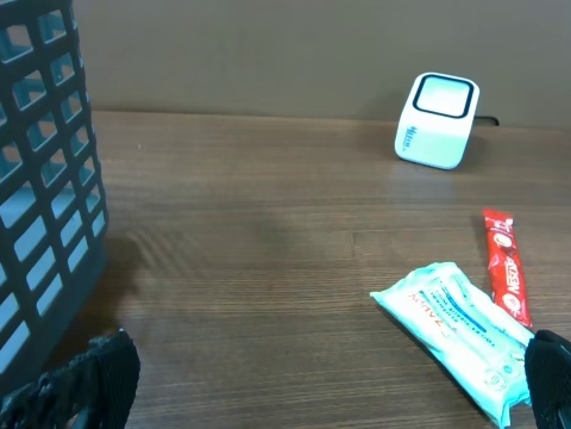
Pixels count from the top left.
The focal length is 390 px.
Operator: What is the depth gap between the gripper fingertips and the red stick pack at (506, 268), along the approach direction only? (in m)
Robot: 0.222
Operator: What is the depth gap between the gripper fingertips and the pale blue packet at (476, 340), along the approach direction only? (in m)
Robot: 0.131
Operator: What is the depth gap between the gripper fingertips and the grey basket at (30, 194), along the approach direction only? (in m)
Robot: 0.125
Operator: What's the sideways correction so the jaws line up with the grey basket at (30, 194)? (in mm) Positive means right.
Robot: -171
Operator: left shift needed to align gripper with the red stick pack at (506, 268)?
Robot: No.
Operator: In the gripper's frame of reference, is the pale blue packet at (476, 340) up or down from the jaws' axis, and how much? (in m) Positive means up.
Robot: -0.122
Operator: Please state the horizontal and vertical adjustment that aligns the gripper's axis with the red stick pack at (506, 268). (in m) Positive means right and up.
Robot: [0.153, -0.124]
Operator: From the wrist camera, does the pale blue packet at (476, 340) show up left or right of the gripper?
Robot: right
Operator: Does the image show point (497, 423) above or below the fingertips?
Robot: Below.
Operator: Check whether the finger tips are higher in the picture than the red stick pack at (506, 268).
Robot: No.
